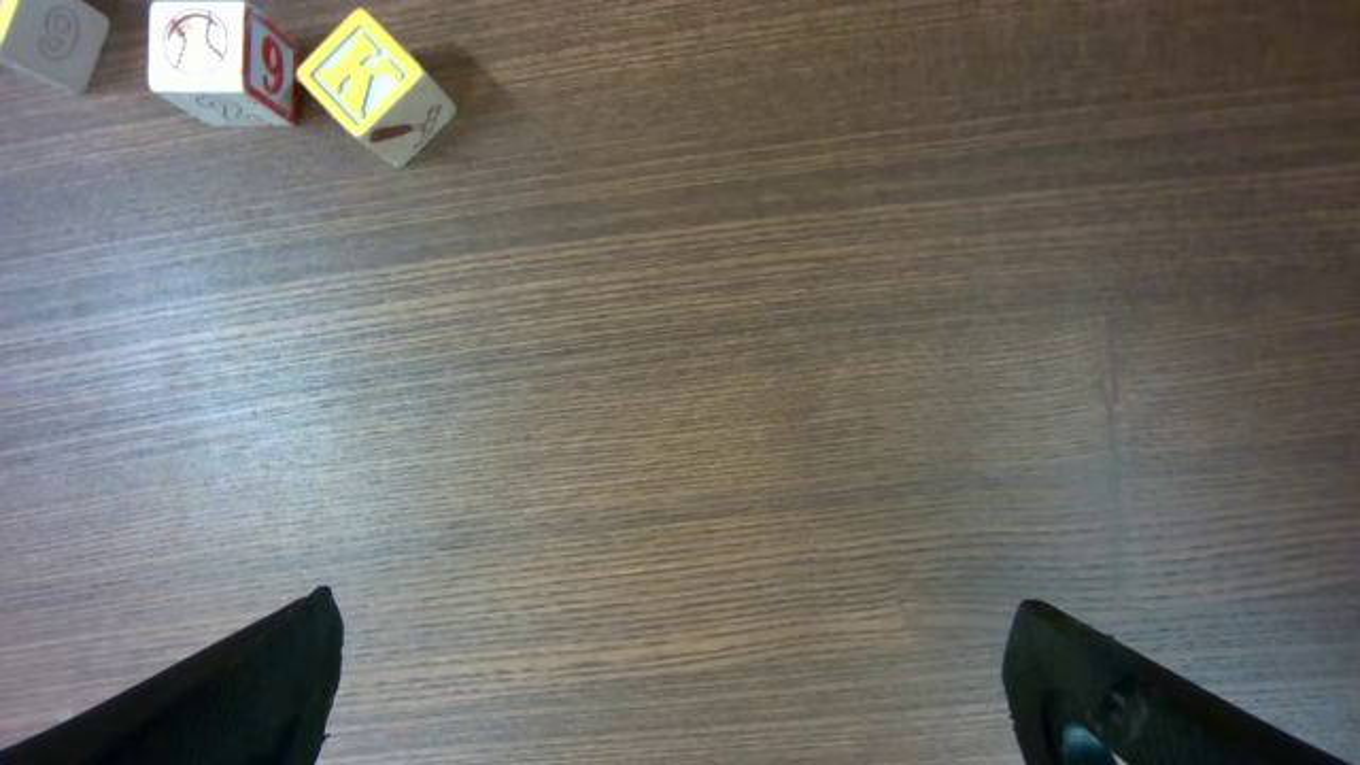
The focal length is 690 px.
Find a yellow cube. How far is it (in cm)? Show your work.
Position in the image: (362, 75)
Endpoints: (342, 125), (411, 56)
Span in pixels = √((411 − 342)² + (125 − 56)²) = 98 px
True span ≈ 3.0 cm
Depth = focal length × true span / span in pixels = 690 × 3.0 / 98 = 21.1 cm
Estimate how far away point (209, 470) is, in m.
0.243
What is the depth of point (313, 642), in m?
0.088
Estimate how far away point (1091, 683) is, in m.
0.076
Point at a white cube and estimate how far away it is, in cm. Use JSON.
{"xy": [219, 52], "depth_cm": 21.3}
